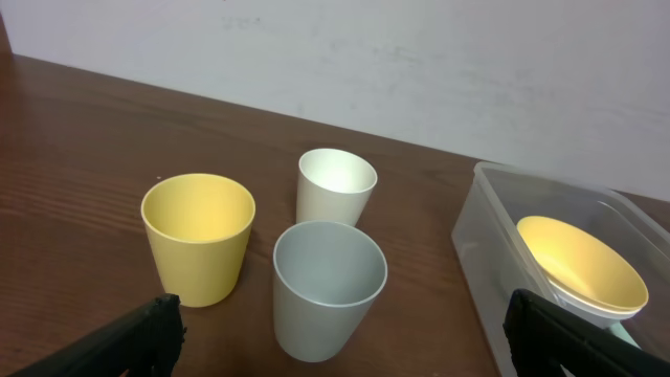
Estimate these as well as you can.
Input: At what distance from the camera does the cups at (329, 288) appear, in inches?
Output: It's roughly 11.1 in from the lens.
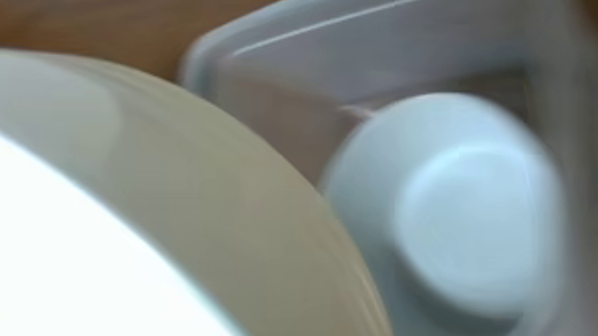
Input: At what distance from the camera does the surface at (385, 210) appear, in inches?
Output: It's roughly 12.5 in from the lens.
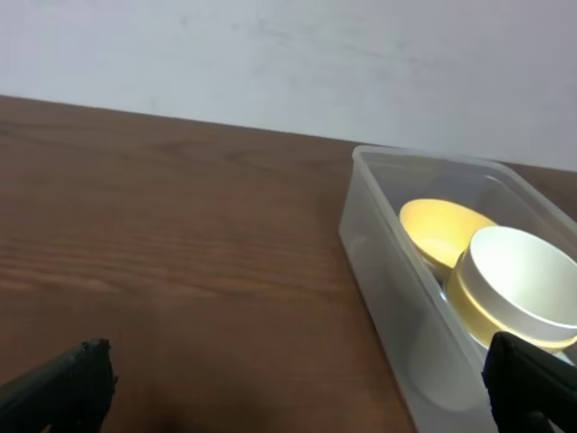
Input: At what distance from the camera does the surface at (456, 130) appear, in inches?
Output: It's roughly 25.8 in from the lens.
